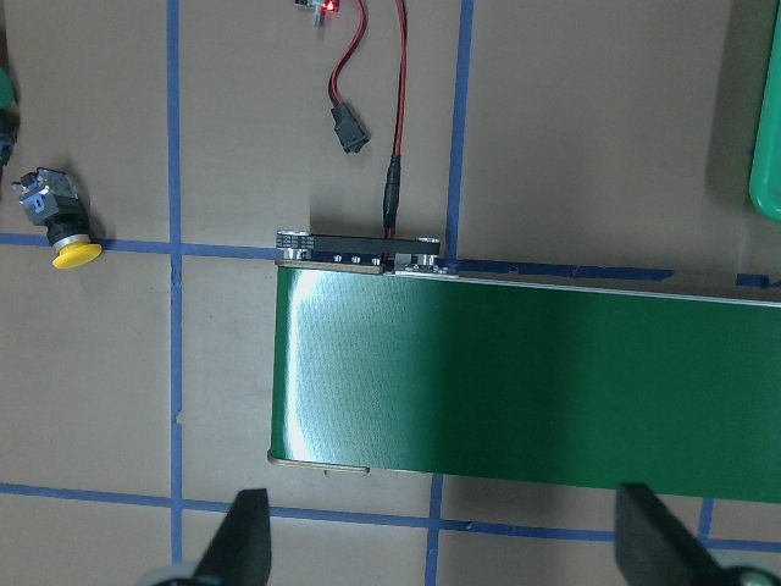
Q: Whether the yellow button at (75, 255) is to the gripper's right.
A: no
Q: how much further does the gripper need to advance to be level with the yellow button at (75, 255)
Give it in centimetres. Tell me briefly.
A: Something like 30.6 centimetres.
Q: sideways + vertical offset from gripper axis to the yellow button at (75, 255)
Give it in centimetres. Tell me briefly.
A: Move 27.4 centimetres left and 5.5 centimetres up.
